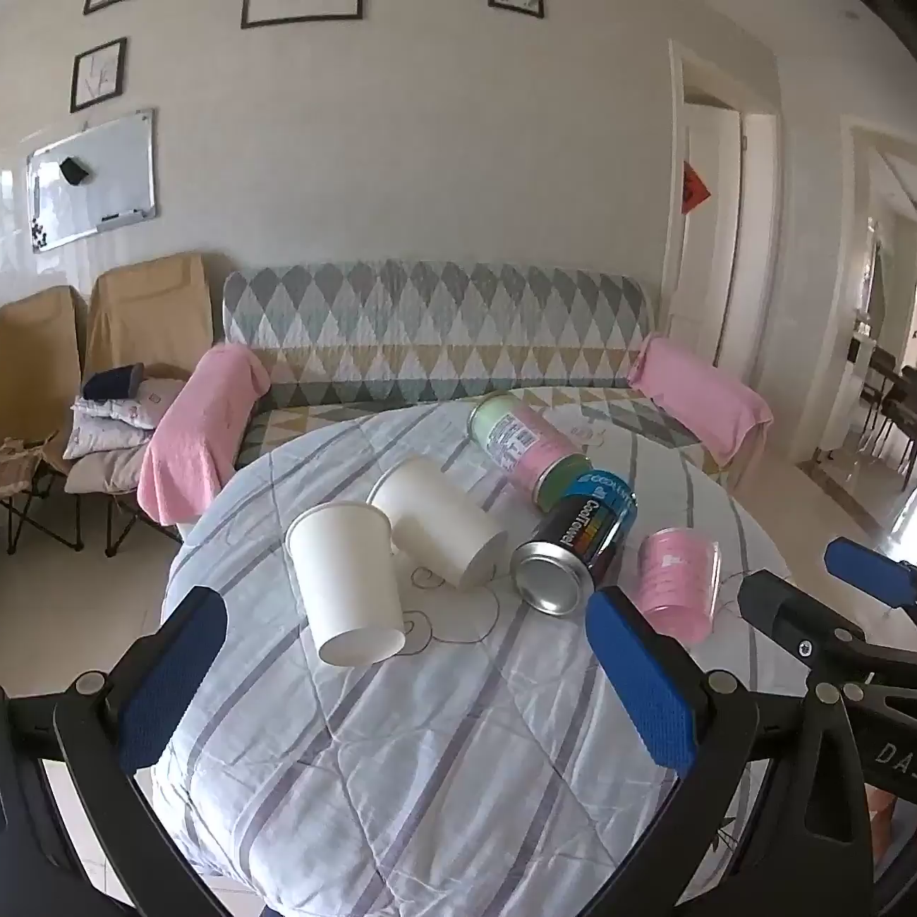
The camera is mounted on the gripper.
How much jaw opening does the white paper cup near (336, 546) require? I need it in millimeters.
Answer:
The physical width of the white paper cup near (336, 546) comes out to 58 mm.
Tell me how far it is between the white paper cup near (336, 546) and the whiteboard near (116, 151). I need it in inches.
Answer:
A straight line from the white paper cup near (336, 546) to the whiteboard near (116, 151) would be 65.6 in long.
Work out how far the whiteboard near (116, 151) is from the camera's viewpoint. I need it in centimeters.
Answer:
The whiteboard near (116, 151) has a depth from the camera of 97.4 cm.
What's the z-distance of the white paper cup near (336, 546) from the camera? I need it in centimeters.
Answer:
Looking through the camera, the white paper cup near (336, 546) is about 25.6 cm away.
